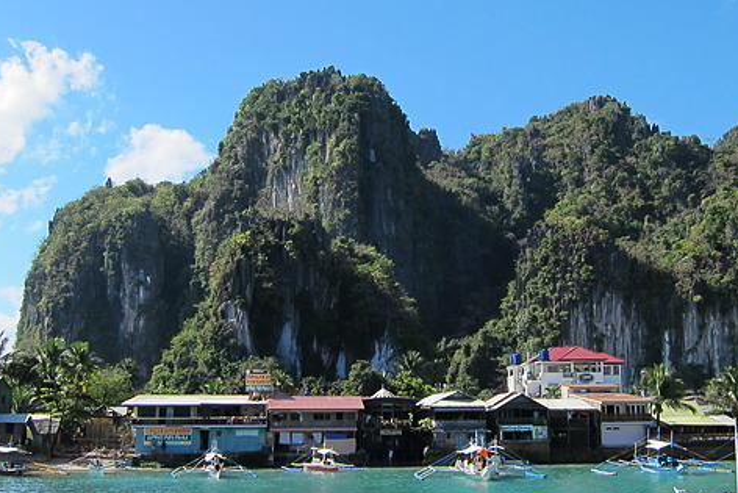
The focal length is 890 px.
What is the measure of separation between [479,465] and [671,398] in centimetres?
2817

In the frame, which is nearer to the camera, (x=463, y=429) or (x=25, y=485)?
(x=25, y=485)

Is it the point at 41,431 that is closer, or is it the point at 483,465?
the point at 483,465

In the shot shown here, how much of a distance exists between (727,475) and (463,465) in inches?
638

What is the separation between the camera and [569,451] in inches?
2604

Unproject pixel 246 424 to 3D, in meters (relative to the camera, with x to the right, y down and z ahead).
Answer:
(-8.77, 12.90, 65.36)

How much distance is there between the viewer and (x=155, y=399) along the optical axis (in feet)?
217

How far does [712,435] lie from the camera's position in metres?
69.9

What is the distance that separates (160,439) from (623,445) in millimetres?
34624

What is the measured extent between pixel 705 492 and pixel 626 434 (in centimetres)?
2709

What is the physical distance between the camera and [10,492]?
46.4 meters

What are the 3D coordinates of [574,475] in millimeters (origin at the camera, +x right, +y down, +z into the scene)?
(12778, 14189, 54678)

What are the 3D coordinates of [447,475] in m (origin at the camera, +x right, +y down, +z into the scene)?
(5.06, 14.51, 56.50)

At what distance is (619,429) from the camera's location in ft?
225

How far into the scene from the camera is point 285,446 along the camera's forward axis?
6611 cm

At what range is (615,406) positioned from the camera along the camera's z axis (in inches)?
2746

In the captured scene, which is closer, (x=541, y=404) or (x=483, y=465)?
(x=483, y=465)

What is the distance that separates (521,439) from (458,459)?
24.5 ft

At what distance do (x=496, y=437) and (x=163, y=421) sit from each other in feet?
79.1

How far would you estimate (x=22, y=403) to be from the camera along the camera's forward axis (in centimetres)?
7600

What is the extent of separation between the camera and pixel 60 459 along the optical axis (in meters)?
66.3
